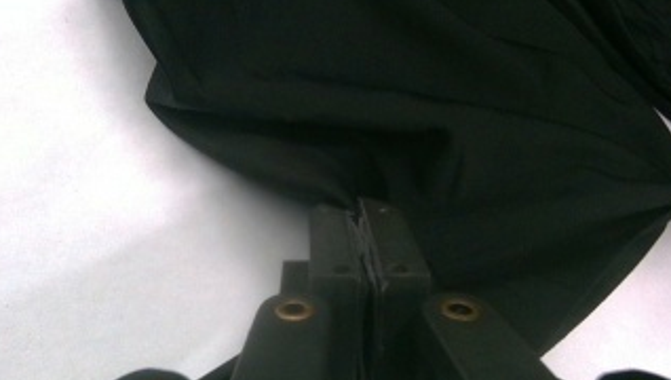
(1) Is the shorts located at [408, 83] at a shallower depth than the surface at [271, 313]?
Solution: No.
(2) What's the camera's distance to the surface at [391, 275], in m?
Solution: 0.075 m.
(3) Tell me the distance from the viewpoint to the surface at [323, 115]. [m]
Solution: 0.121 m.
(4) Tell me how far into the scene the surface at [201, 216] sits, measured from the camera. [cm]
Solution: 12.6 cm.
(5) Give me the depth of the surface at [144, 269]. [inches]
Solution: 4.5 in.
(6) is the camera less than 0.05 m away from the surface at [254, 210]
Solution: No.
